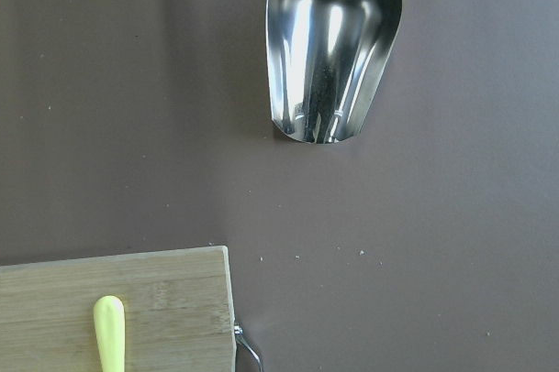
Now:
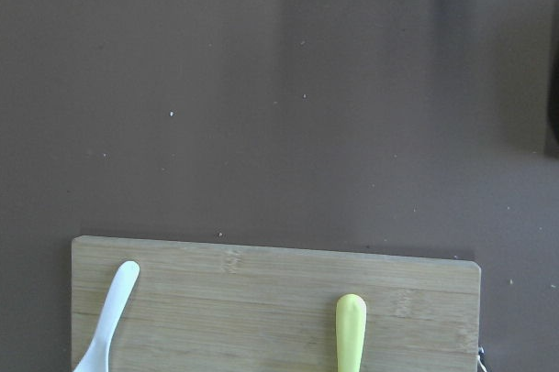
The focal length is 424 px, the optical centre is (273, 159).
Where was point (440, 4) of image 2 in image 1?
[164, 10]
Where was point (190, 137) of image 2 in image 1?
out of view
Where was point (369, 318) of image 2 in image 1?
[129, 316]
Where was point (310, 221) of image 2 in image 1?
[70, 230]
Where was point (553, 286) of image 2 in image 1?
[297, 257]
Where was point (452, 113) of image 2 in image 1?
[188, 110]
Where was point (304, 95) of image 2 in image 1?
[49, 107]
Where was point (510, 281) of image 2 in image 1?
[261, 259]
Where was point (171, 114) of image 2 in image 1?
out of view
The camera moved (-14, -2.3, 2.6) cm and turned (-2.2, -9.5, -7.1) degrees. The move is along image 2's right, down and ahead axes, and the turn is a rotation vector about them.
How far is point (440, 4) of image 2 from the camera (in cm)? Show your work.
In image 1: (164, 10)
Lens distortion: small
Without the rotation = (164, 10) rotated by (2.2, 9.5, 7.1) degrees = (255, -13)
Parallax in x = 255 - 440 = -185 px
Pixels from centre = 255 - 273 = -18 px
Depth = (focal length * move right - pixels from centre * move ahead) / parallax = (424 * (-14) - (-18) * 2.6) / (-185) = (-5936 - (-46.8)) / (-185) = -5889.2 / (-185) = 31.8 cm
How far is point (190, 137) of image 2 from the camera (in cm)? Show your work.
In image 1: out of view, so can't triangulate
Estimated depth ~ 35.9 cm
